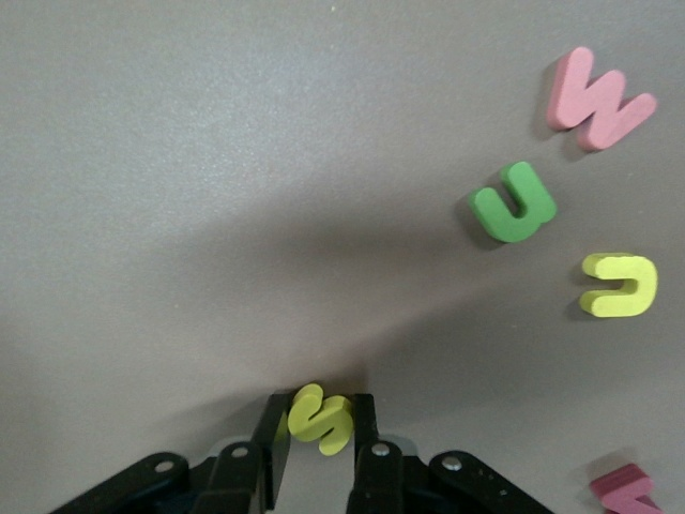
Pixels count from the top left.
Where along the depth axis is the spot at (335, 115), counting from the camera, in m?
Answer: Its depth is about 0.141 metres.
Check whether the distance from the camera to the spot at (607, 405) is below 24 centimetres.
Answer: yes
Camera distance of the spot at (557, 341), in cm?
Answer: That's 16.0 centimetres.
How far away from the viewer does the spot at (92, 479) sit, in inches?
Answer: Roughly 6.3 inches.
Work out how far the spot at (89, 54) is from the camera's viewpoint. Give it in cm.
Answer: Somewhere near 13.4 centimetres.
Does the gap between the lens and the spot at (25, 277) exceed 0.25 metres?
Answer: no
